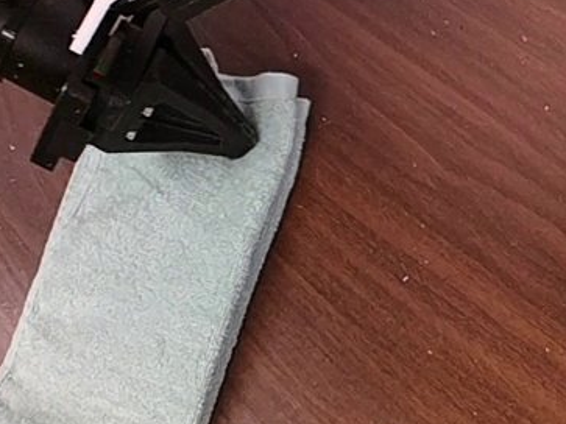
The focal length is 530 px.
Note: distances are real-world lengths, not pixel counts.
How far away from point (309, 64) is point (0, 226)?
23.0 cm

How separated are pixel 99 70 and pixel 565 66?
24.6cm

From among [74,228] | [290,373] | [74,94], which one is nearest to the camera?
[74,94]

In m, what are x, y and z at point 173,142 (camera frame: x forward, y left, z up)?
(0.263, 0.055, 0.035)

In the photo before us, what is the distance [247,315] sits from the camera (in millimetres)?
264

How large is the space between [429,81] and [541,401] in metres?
0.179

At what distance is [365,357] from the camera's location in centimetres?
24.3

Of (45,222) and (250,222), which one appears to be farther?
(45,222)

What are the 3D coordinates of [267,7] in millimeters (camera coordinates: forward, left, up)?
(328, 12, 133)

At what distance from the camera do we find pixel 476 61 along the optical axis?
27.9cm

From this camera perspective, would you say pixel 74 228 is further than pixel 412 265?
Yes

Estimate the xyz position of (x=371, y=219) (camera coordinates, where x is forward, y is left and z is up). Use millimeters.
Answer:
(264, -45, -4)

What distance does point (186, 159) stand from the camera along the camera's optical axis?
28.7 centimetres

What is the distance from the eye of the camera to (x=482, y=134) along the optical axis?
0.264 metres

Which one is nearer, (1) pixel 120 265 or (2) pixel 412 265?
(2) pixel 412 265

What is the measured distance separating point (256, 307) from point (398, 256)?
0.247 ft

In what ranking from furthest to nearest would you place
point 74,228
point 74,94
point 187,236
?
point 74,228
point 187,236
point 74,94

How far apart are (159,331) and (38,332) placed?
0.266 feet

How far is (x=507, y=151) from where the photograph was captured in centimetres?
25.7

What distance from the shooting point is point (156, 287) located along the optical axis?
10.48 inches

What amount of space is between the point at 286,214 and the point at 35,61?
14.6 centimetres

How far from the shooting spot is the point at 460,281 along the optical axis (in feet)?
0.797

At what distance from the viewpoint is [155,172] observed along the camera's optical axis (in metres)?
0.289
